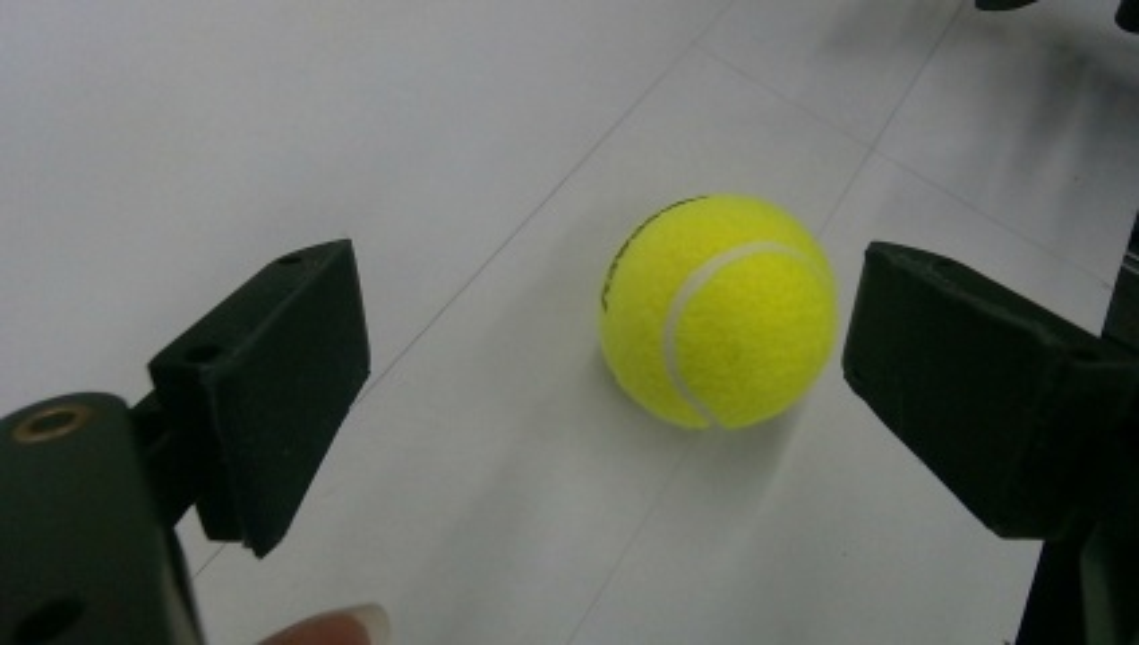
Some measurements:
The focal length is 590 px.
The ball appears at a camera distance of 14 centimeters.
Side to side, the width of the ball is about 6 centimeters.
